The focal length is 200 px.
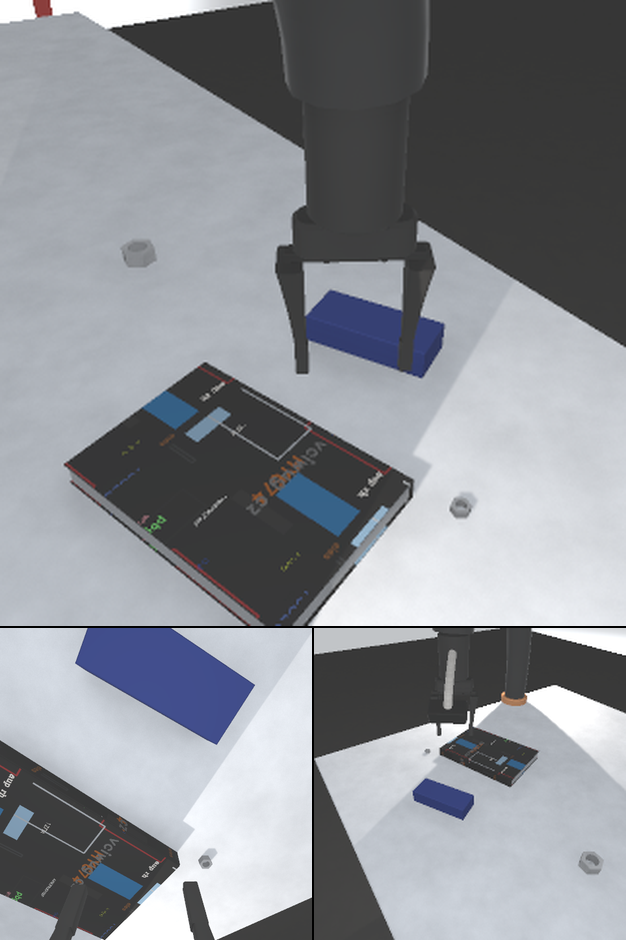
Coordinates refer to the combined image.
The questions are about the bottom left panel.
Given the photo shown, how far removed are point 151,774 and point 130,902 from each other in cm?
14.5

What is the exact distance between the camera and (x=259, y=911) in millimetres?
262

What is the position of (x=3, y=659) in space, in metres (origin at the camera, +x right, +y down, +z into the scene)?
(-0.118, -0.096, 0.150)

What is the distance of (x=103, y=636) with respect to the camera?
124 millimetres

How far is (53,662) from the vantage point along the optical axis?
15.2 cm

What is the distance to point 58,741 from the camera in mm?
173

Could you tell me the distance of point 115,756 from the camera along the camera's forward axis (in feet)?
0.592

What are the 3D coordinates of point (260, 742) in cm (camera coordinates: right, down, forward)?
(9.5, -3.8, 18.3)

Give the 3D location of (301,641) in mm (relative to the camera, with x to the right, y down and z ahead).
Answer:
(113, -111, 157)

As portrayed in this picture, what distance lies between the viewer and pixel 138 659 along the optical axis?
130 millimetres

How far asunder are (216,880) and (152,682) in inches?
8.90

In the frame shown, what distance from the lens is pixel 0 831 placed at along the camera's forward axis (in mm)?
179

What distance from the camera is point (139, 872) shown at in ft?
0.668

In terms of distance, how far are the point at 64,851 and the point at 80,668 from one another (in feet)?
0.537

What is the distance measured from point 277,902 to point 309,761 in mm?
185

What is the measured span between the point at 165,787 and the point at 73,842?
0.335 ft

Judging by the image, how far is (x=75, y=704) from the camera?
0.163 metres

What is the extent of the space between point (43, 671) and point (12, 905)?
268 millimetres
